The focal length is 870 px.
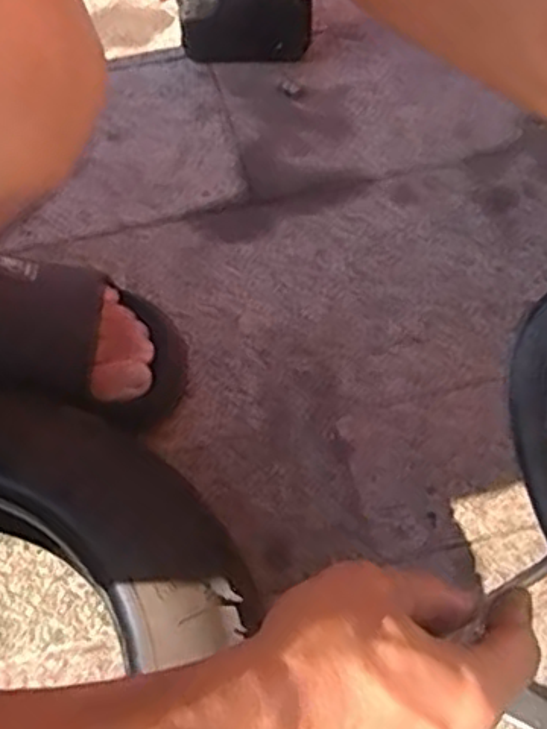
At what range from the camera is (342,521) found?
0.520 m

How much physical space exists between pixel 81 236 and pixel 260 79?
219 millimetres

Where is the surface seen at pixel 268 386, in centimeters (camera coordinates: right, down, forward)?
(-0.4, 1.4, 57.4)

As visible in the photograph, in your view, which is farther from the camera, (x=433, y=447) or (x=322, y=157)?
(x=322, y=157)

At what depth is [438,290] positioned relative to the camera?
61.6cm

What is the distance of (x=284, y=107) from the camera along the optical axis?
72.9 centimetres

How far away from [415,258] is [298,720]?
42.2 cm

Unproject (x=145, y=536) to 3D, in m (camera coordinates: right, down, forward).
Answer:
(-0.064, 0.086, 0.436)

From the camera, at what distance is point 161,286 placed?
24.70 inches

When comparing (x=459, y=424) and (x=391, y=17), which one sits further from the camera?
(x=459, y=424)

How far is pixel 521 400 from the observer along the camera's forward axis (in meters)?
0.461

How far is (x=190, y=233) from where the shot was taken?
2.150ft

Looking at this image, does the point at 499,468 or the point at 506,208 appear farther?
the point at 506,208

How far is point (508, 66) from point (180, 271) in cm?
38.6

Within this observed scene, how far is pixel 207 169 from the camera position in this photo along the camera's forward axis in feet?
2.270

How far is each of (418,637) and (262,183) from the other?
1.516ft

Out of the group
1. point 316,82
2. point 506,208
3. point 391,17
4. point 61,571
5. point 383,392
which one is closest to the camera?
point 391,17

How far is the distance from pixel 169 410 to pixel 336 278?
0.162 meters

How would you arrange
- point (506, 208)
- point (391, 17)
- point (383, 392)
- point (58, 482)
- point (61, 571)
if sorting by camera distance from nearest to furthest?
1. point (391, 17)
2. point (58, 482)
3. point (61, 571)
4. point (383, 392)
5. point (506, 208)

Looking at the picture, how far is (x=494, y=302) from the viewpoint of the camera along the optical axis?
23.88 inches

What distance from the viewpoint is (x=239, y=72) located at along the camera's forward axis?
29.66 inches

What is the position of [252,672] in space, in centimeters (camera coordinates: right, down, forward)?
(-0.6, 9.3, 26.6)

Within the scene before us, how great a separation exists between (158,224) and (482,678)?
0.454 meters
